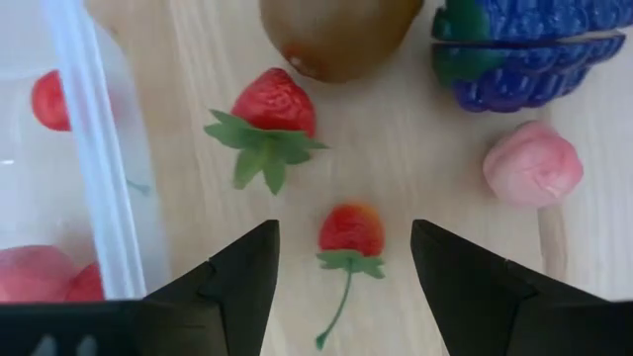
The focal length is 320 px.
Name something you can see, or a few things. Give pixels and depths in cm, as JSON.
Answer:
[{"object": "strawberry", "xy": [272, 112], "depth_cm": 10.6}, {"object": "small red cherry", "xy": [352, 229], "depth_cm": 12.1}]

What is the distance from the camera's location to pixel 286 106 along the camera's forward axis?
0.350ft

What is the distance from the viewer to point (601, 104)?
127 mm

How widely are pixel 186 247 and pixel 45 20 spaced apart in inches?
4.53

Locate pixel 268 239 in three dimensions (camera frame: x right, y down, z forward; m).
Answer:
(-0.014, 0.016, 0.088)

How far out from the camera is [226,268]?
0.070 meters

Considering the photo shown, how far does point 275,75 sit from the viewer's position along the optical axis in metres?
0.115

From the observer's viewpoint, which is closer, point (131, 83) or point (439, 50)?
point (439, 50)

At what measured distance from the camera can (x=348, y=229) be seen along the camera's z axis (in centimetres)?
12.2

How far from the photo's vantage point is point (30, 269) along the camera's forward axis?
0.119 meters

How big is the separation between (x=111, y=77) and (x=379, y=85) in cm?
11.4

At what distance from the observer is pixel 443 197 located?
0.133m

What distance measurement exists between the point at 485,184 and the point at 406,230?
1.47 inches

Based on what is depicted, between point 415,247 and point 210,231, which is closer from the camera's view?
point 415,247

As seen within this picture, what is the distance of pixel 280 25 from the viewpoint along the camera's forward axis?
98mm

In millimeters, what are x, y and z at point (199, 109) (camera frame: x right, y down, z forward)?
(-51, -30, 136)

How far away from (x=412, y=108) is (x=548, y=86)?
4.7 centimetres
